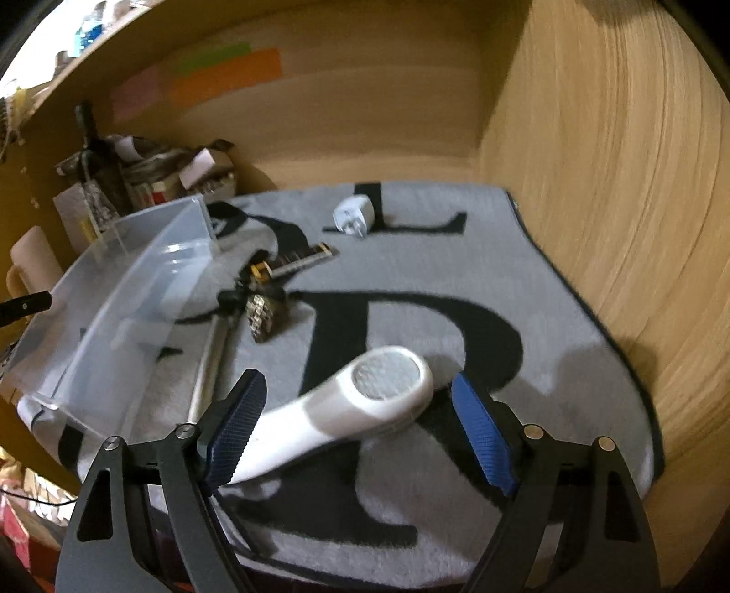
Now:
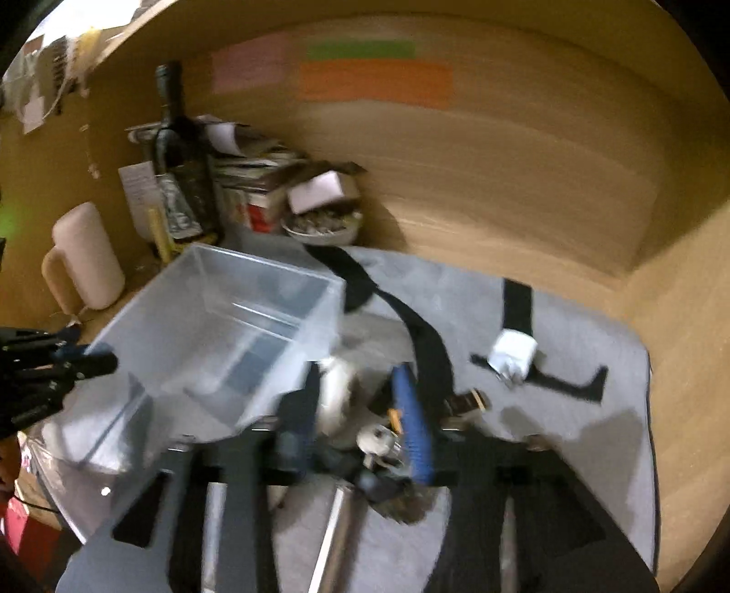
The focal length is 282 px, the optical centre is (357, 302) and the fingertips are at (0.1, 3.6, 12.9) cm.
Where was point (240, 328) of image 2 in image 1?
[150, 267]
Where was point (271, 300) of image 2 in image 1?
[168, 238]
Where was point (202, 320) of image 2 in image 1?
[124, 273]
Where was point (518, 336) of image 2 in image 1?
[351, 200]
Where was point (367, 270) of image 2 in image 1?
[243, 209]
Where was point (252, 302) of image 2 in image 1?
[157, 248]
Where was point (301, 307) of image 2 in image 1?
[188, 233]
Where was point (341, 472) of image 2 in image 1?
[216, 310]
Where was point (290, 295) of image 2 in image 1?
[176, 226]
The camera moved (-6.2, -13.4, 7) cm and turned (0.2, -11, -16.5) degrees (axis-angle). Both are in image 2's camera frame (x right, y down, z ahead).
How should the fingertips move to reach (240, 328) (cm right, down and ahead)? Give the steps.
In image 1: (150, 267)
Lens distortion: too large to triangulate
Depth ≈ 26.8 cm
Right of the camera ≈ -11.9 cm
Down from the camera ≈ 2.7 cm
Offset = (right, down, depth) - fingertips = (-11.9, 2.7, 26.8) - (0.1, 3.6, 12.9) = (-12.0, -0.9, 13.9) cm
Between the fingers? no
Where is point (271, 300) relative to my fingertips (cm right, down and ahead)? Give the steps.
In image 1: (168, 238)
Lens distortion: too large to triangulate
Depth ≈ 26.4 cm
Right of the camera ≈ -8.4 cm
Down from the camera ≈ -0.2 cm
Offset = (right, down, depth) - fingertips = (-8.4, -0.2, 26.4) - (0.1, 3.6, 12.9) = (-8.5, -3.8, 13.5) cm
Between the fingers? no
